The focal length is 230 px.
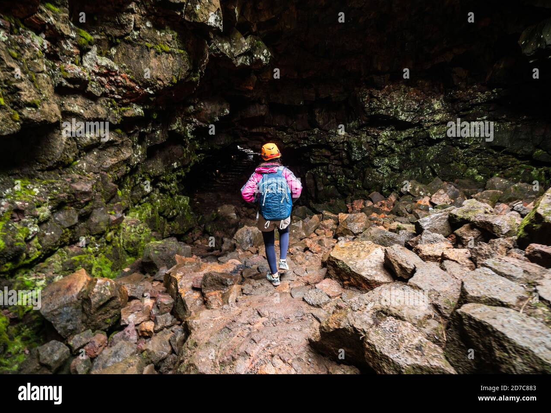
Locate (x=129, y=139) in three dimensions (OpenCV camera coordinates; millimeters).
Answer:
(-3545, -1636, 5688)

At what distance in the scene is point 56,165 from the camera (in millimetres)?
4132

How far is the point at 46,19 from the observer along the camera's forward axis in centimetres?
360

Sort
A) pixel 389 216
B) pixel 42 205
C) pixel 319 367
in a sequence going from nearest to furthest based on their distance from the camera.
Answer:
pixel 319 367 → pixel 42 205 → pixel 389 216

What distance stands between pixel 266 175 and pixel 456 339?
279 centimetres

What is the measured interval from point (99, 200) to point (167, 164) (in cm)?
334

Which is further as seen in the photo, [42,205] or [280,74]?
[280,74]

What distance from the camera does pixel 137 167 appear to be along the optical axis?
20.8 ft

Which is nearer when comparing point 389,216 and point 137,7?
point 137,7

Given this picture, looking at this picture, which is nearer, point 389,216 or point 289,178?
point 289,178

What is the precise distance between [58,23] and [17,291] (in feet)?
13.6

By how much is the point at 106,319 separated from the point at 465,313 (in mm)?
4285

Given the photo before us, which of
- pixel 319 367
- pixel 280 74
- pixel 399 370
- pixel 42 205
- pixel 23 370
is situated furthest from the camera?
pixel 280 74

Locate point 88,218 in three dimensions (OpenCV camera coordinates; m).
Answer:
(-3.65, 0.24, 4.60)

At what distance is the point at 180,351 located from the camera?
9.45 ft

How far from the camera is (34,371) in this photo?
2.92 meters

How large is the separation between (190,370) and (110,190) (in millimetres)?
4321

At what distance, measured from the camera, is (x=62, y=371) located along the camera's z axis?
2.99m

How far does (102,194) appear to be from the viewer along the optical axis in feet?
16.0

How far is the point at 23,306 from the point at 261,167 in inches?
153

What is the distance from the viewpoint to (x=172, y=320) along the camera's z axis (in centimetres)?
357

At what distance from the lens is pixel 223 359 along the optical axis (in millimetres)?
2458

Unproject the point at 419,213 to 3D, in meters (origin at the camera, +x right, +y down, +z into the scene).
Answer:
(4.27, 0.22, 6.86)
